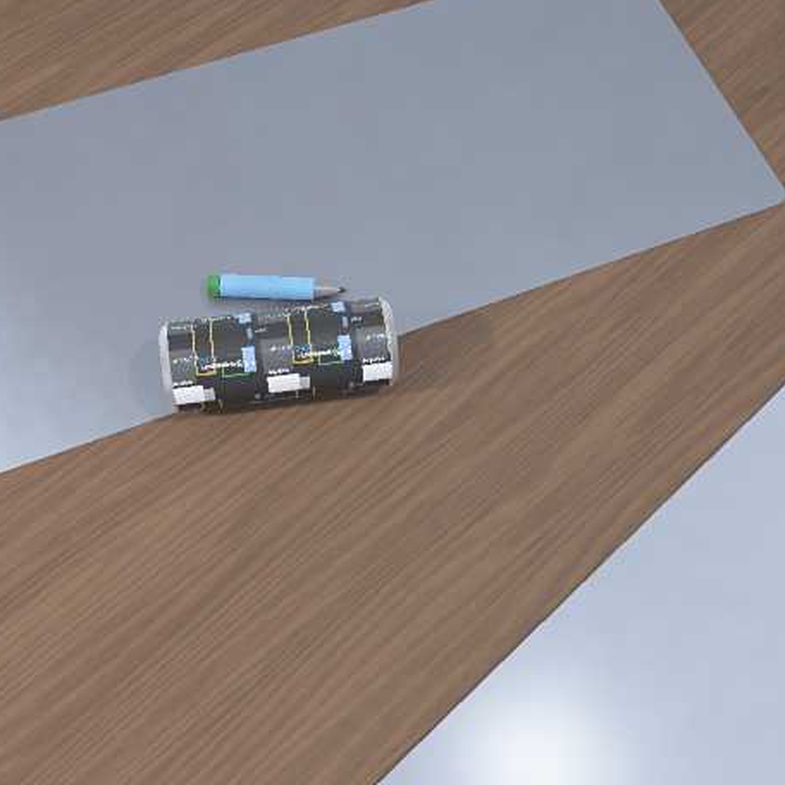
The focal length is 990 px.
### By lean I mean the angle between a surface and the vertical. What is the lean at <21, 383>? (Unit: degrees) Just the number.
90

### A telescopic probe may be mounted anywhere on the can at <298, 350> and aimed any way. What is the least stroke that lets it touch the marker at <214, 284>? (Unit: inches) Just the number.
0.9

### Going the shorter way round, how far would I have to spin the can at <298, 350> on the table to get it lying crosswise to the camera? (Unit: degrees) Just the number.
9

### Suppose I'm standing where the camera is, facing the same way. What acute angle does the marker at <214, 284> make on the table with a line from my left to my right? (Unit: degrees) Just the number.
1

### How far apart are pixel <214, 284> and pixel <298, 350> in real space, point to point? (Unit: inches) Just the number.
3.6

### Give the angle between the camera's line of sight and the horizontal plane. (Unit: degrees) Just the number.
67

